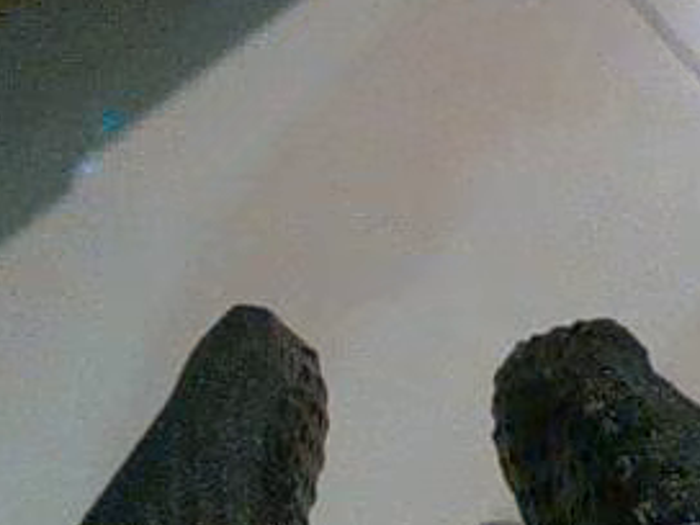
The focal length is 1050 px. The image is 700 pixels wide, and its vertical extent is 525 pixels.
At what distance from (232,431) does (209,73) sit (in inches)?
24.91

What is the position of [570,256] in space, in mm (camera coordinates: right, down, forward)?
(136, -4, 642)

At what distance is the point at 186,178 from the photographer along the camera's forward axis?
679 millimetres

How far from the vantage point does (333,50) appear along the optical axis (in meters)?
0.679

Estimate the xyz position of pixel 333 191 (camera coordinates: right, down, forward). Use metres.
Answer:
(-0.012, -0.045, 0.664)

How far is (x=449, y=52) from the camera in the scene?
669 mm

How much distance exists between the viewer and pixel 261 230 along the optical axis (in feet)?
2.185

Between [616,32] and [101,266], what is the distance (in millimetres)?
365

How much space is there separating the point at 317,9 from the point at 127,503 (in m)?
0.642

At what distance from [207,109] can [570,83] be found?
0.774 ft

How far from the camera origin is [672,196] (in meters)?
0.639

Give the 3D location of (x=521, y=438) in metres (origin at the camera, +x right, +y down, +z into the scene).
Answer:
(0.016, 0.017, 0.096)

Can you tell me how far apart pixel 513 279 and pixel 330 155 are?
0.141 metres

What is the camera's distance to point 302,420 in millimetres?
91

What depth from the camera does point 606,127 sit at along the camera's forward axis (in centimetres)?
64.9

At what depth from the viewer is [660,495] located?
0.070 m

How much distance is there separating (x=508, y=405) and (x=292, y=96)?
23.28 inches

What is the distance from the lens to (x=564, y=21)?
661 mm
